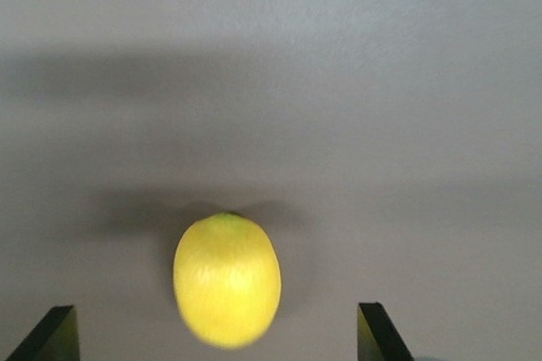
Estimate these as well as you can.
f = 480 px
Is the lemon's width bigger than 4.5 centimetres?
Yep

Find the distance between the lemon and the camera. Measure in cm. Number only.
27.0

